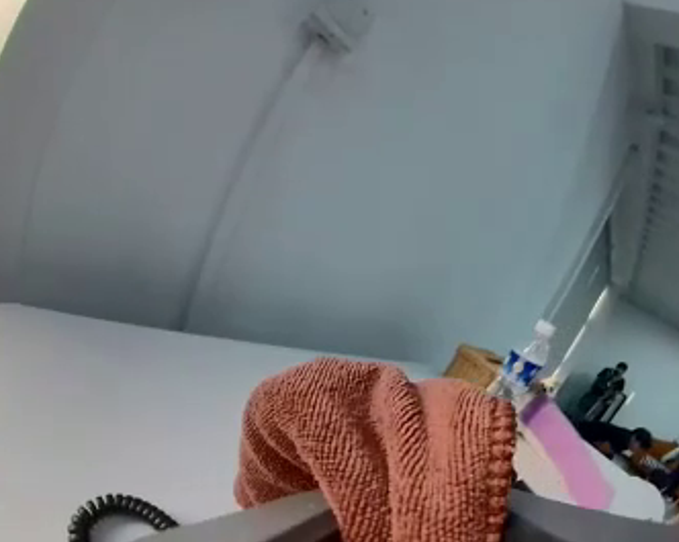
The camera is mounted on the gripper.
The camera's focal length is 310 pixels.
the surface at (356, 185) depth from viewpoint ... 23.3 in.
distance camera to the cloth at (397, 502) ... 2.7 in.
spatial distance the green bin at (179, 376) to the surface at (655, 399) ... No green bin visible.
